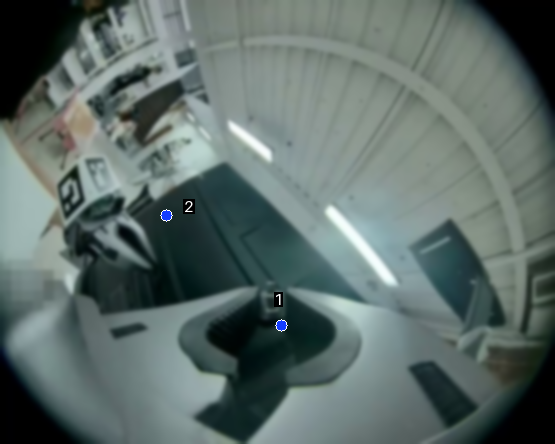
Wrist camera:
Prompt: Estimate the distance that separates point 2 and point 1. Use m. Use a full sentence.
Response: Point 1 lies at a distance from point 2 of about 0.337 m.

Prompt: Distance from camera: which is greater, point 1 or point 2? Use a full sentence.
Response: Between point 1 and point 2, the one lying at greater depth is point 2.

